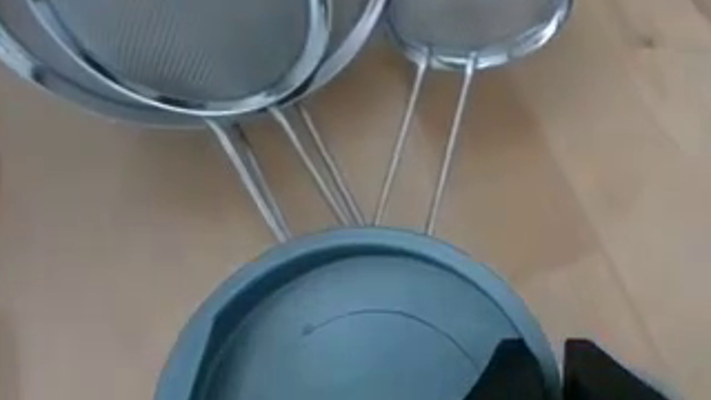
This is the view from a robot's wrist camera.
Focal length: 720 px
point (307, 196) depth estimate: 0.318 metres
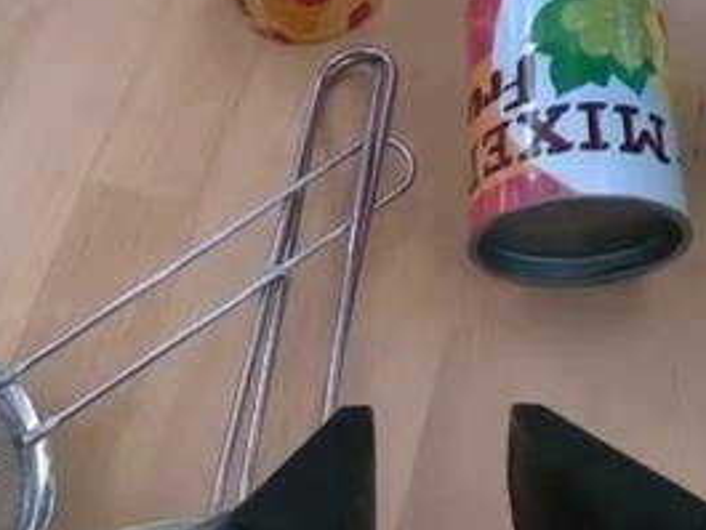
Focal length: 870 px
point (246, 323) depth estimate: 0.288 metres
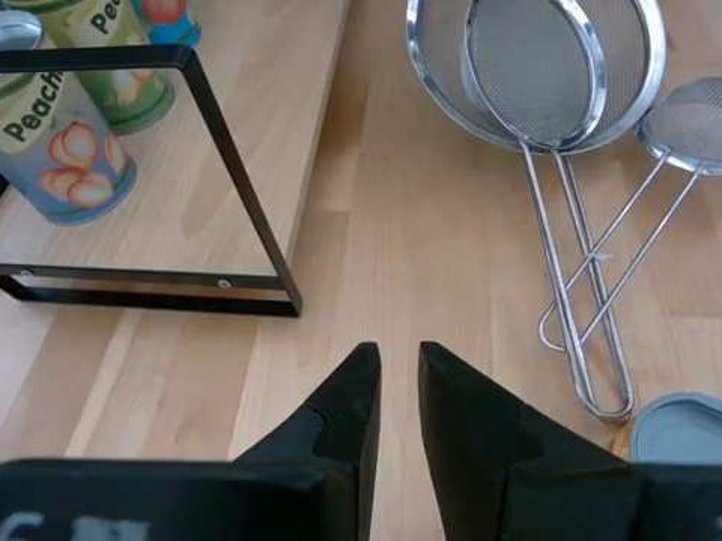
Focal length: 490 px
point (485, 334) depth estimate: 0.284 metres
